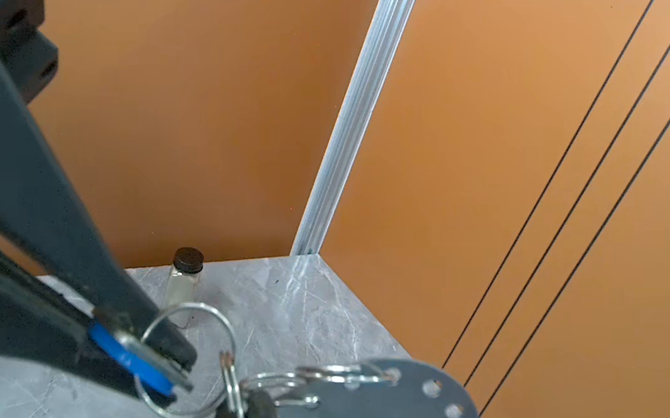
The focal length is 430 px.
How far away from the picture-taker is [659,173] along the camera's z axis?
0.558 m

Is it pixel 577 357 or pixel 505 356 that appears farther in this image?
pixel 505 356

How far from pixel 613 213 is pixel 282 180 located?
49.3cm

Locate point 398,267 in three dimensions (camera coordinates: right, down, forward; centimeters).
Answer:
(10.2, 9.3, 80.7)

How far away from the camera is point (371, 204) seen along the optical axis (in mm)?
845

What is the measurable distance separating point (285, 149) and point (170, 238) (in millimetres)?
263

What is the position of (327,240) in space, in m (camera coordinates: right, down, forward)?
(-0.025, 0.059, 0.935)

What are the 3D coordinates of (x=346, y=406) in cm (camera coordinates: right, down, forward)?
(0.1, 4.1, 10.3)

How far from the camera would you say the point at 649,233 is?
0.568 metres

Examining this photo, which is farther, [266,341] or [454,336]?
[454,336]

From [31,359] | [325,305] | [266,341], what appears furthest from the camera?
[325,305]

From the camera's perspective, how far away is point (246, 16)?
0.618m

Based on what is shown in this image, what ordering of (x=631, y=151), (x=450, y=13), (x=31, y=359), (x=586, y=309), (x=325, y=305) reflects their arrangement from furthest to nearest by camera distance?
(x=325, y=305)
(x=450, y=13)
(x=586, y=309)
(x=631, y=151)
(x=31, y=359)

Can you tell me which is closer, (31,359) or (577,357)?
(31,359)

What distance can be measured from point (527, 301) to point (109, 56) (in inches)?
25.68

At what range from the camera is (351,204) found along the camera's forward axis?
885mm

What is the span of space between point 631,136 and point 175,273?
584 millimetres

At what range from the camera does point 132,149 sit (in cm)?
60.3

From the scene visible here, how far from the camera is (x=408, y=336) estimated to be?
79.4 cm

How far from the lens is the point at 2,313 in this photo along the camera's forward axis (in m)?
0.067

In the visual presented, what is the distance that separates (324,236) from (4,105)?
2.894ft

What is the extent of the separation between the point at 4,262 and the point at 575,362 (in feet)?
2.215

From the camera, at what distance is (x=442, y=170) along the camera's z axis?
2.427 ft
